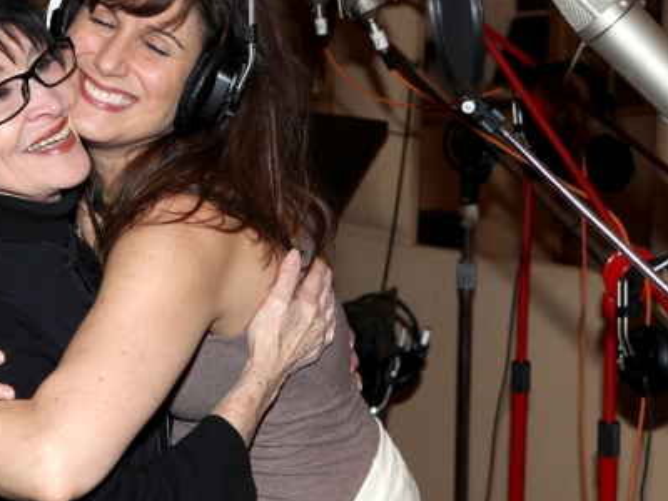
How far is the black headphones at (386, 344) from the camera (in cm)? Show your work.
Edge pixels: (354, 298), (379, 416)
True size ≈ 28.0 cm
Size in the image = √((379 - 354)² + (416 - 298)²) = 121 px
Focal length ≈ 1180 px
Depth = focal length · true size / size in the image = 1180 · 28.0 / 121 = 273.1 cm
